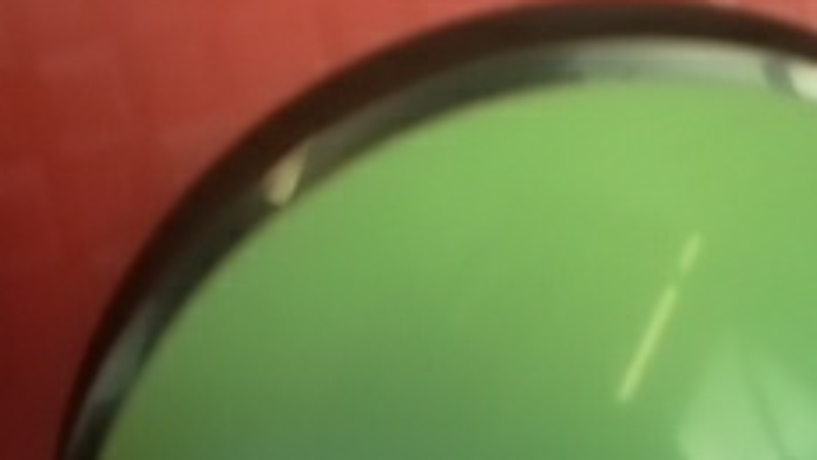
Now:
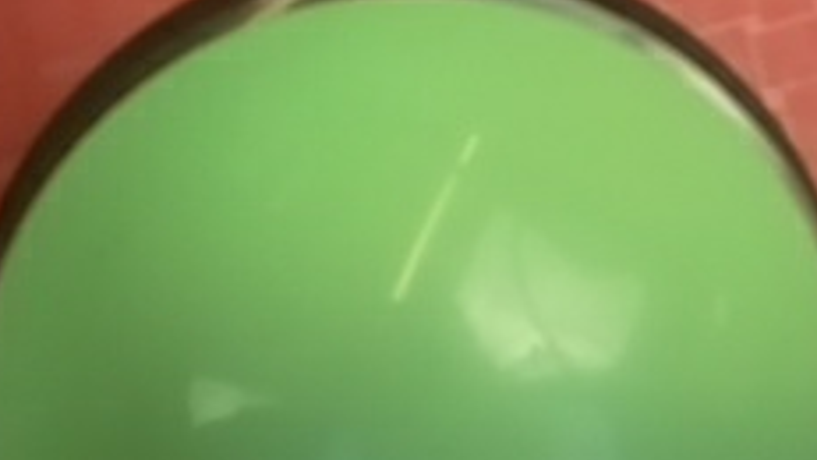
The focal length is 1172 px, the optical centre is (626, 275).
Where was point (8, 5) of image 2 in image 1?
[125, 53]
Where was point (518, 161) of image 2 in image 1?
[805, 320]
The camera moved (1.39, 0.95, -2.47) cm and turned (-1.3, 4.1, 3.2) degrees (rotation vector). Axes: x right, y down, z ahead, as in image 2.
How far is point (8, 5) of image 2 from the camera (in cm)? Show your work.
Match in image 1: (125, 53)
Lens distortion: too large to triangulate
Estimated depth ≈ 11.4 cm
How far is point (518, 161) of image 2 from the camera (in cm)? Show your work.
Match in image 1: (805, 320)
Lens distortion: small
With the camera's turn undone = (805, 320) rotated by (1.3, -4.1, -3.2) degrees = (721, 285)
Shift in x = 721 - 518 = 203 px
Pixels from centre = 721 - 626 = 95 px
Depth = (focal length * move right - pixels from centre * move ahead) / shift = (1172 * 1.39 - 95 * (-2.47)) / 203 = (1629.08 - (-234.65)) / 203 = 1863.73 / 203 = 9.2 cm
